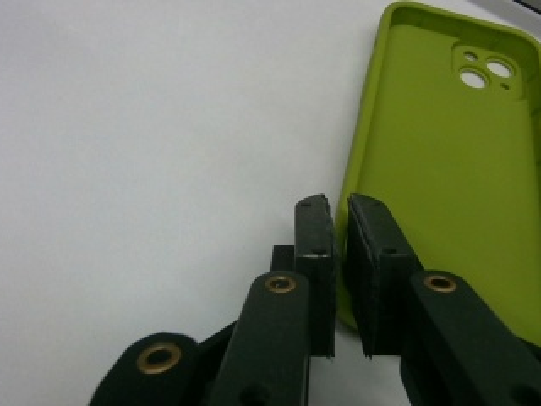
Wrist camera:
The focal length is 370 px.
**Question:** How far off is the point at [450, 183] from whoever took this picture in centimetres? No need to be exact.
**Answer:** 12 centimeters, roughly.

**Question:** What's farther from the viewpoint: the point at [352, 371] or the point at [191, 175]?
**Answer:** It's the point at [191, 175].

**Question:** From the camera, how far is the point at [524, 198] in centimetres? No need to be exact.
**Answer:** It's roughly 12 centimeters from the lens.

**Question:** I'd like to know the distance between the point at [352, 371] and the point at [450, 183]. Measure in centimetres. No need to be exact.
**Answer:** Close to 7 centimeters.

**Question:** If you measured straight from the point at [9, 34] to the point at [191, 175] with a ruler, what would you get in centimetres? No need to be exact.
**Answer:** Approximately 10 centimeters.

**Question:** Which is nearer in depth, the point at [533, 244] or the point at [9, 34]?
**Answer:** The point at [533, 244] is nearer.

